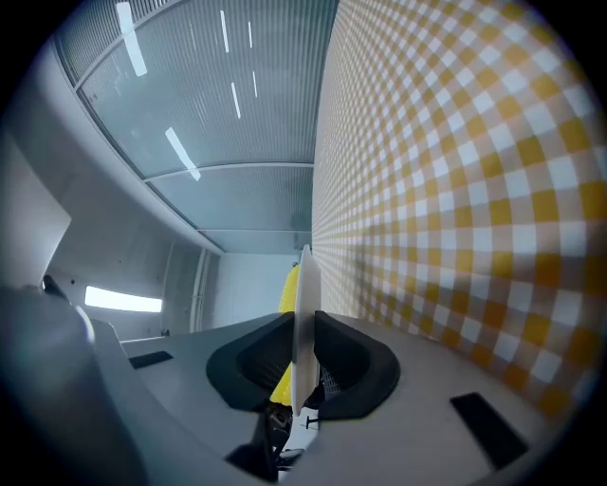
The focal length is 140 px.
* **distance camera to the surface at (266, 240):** 2.31m
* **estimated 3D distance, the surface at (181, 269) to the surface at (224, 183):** 2.48m
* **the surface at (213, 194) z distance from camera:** 1.25m
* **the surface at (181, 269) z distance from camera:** 2.40m
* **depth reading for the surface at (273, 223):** 1.80m
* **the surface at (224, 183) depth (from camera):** 1.13m
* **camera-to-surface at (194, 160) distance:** 0.87m
